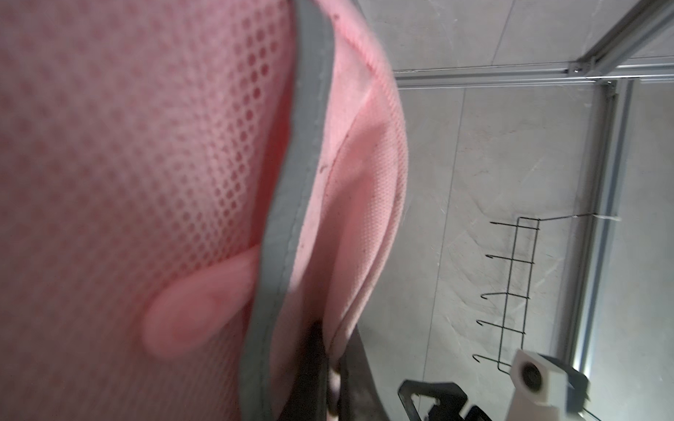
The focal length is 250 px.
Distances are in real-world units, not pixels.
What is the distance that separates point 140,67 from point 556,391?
30.3 cm

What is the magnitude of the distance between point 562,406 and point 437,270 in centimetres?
47.7

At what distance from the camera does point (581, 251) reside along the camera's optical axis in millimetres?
543

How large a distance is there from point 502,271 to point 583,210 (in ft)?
0.673

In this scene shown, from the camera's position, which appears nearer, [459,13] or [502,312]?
[459,13]

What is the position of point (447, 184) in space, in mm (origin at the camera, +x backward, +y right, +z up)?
(-647, 292, 65)

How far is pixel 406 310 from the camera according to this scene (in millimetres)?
704

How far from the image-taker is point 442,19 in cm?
43.2

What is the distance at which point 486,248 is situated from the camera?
618 millimetres

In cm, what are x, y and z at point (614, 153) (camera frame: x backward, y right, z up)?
(-49.7, 56.3, 10.8)

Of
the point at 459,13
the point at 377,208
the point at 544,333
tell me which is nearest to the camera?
the point at 377,208

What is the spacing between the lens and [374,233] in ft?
0.260

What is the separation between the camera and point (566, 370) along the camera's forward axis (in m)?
0.205

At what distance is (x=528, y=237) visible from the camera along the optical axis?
58.1 cm

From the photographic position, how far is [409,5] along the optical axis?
1.335 ft

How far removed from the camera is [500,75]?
22.30 inches

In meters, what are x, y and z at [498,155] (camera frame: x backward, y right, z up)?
(-0.598, 0.395, 0.127)

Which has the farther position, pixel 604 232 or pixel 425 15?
pixel 604 232

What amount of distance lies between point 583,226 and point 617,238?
55mm

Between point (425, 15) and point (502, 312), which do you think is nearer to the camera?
point (425, 15)

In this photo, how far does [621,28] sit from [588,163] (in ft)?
0.793

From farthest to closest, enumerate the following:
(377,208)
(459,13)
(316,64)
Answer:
(459,13), (377,208), (316,64)

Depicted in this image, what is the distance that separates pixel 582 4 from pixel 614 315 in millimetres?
562
